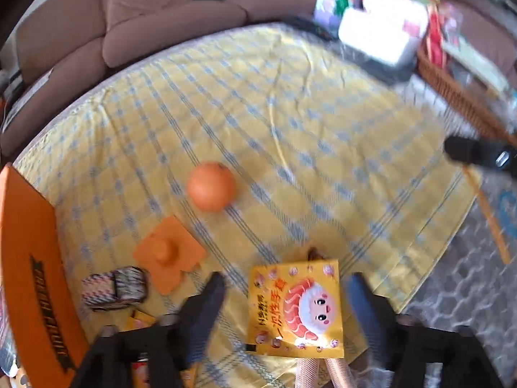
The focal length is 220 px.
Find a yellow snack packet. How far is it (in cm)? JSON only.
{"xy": [295, 308], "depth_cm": 12.4}
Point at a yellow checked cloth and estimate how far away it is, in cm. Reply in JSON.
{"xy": [288, 131], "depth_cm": 22.5}
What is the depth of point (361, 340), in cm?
14.3
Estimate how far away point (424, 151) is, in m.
0.242
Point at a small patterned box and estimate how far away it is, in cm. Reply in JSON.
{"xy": [115, 286], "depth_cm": 12.2}
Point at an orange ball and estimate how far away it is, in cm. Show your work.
Pixel: (212, 185)
Endpoints: (190, 199), (233, 174)
Apparent size = √((233 − 190)² + (199 − 174)²) = 50 px
Real size ≈ 3.7 cm
Distance = focal length × real size ÷ apparent size = 220 × 3.7 ÷ 50 = 16.3 cm
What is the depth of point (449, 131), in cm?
27.8
